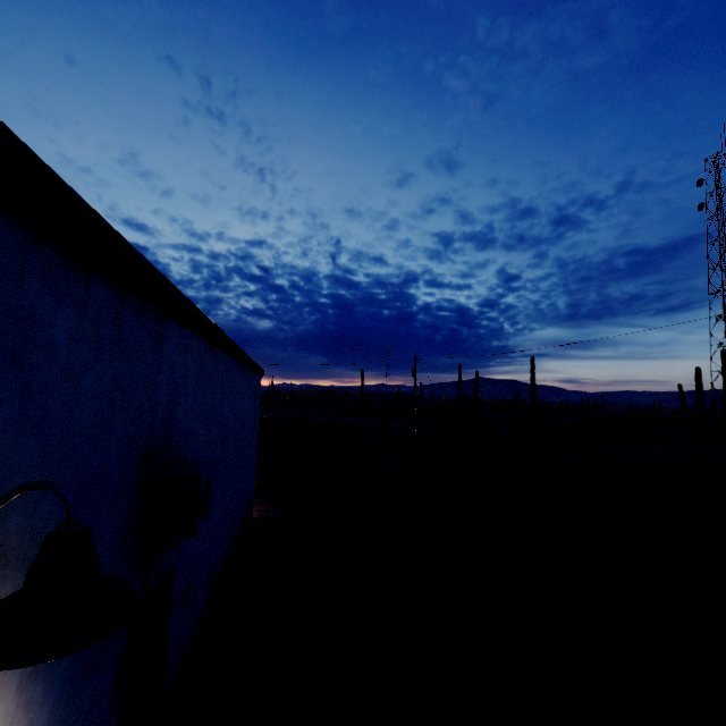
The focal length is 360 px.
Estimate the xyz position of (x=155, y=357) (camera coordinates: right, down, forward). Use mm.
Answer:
(-1836, -45, 3219)

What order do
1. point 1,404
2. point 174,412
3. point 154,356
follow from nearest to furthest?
point 1,404 < point 154,356 < point 174,412

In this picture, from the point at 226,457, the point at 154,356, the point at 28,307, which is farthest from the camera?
the point at 226,457

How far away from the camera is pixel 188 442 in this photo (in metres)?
4.37

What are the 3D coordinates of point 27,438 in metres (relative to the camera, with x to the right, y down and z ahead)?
(-1.59, 0.36, 1.72)

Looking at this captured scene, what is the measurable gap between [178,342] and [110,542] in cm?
194

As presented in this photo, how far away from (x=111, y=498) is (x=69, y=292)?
147cm

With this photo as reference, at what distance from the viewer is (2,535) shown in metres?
1.60

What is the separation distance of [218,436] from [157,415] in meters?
2.88

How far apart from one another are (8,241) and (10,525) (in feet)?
4.14

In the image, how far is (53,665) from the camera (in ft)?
6.59

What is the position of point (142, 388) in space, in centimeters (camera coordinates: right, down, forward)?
(-180, 21, 297)

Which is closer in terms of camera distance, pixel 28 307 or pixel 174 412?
pixel 28 307

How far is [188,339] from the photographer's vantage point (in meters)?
4.15

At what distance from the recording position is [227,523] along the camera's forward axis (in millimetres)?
7398

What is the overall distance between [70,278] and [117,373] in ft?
2.59

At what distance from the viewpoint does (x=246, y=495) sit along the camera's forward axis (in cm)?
1038

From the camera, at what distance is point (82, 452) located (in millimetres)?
2170

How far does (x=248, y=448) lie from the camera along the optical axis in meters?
10.3

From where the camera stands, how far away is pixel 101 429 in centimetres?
237

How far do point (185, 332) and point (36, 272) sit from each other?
7.64 ft

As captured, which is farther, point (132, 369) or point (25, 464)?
point (132, 369)

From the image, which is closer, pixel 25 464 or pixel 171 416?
pixel 25 464
